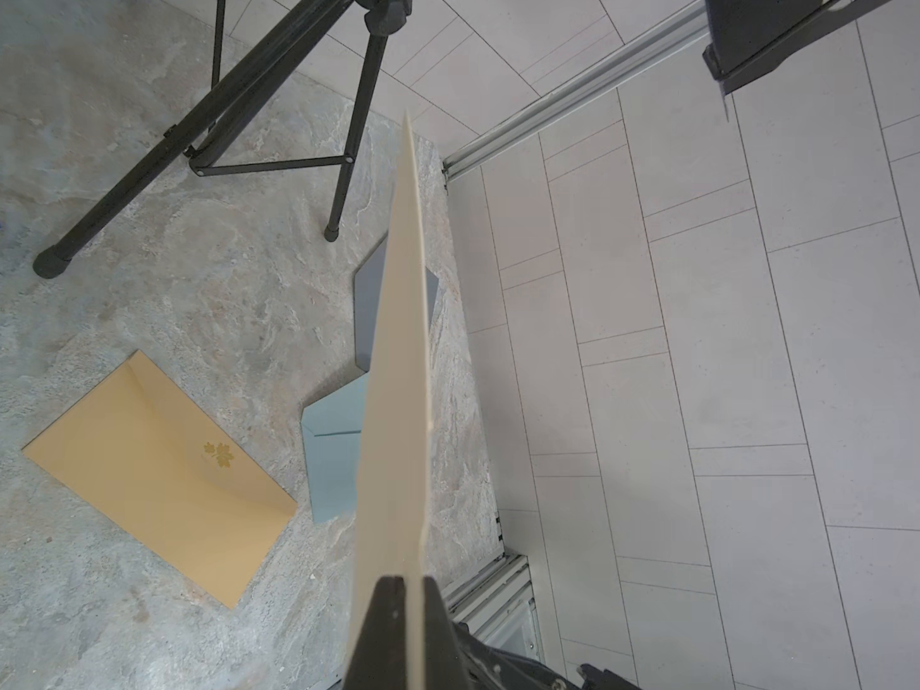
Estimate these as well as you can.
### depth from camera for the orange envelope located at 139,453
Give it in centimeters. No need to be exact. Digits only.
37

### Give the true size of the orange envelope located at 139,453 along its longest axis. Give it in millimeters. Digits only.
217

